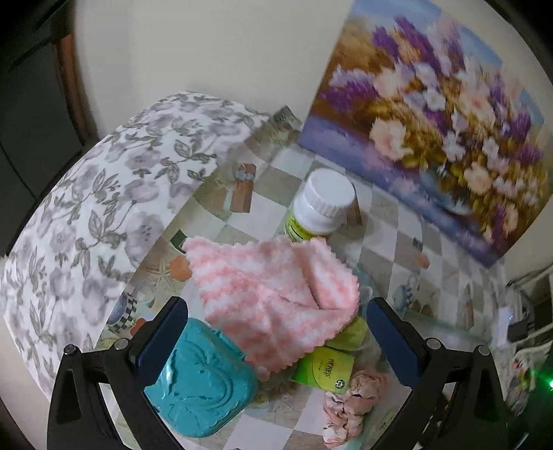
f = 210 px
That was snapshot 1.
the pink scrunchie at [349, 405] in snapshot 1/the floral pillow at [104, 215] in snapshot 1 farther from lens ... floral pillow
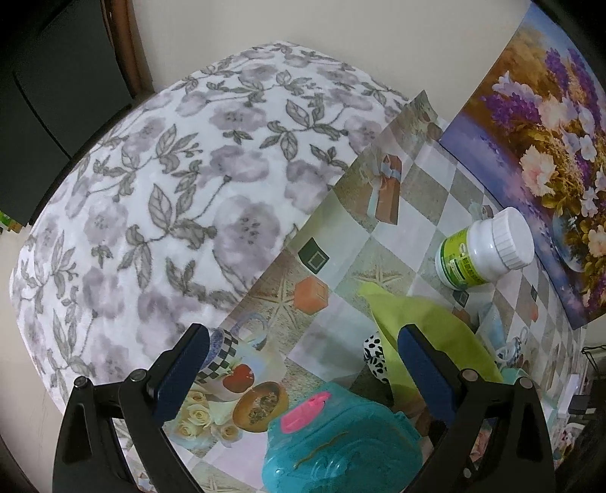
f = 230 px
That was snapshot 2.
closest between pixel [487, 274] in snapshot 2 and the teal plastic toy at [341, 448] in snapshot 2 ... teal plastic toy at [341, 448] in snapshot 2
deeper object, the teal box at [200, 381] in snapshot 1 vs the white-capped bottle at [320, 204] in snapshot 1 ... white-capped bottle
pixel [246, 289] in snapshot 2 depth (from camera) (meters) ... 0.19
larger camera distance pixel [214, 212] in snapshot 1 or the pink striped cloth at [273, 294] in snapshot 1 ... pixel [214, 212] in snapshot 1
